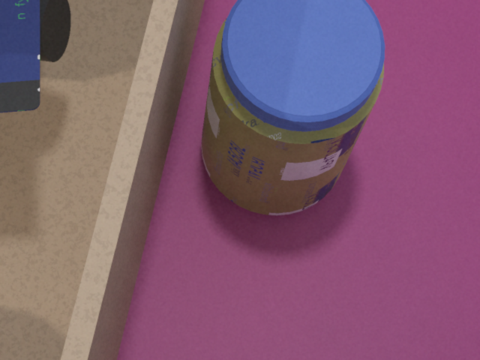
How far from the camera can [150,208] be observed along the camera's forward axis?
1.970 ft

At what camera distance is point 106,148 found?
2.080 feet

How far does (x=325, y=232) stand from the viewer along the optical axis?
0.633 meters

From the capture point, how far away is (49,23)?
544 mm

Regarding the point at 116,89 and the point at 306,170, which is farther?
the point at 116,89

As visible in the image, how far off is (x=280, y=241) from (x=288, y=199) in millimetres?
35

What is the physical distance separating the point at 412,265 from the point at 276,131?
0.142 metres

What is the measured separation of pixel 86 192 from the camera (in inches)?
24.67

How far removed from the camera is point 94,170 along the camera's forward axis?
2.067ft

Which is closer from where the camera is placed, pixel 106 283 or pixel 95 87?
pixel 106 283

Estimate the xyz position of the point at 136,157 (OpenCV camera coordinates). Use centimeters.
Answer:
(-3.7, -0.8, 45.8)

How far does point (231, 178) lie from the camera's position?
598 millimetres

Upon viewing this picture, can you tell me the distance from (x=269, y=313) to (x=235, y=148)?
3.87 inches

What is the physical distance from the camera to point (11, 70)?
0.517 m

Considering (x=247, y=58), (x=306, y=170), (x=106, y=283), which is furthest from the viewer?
(x=306, y=170)

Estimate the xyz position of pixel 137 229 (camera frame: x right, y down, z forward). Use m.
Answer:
(-0.043, 0.021, 0.544)

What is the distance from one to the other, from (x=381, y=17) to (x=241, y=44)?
173 mm
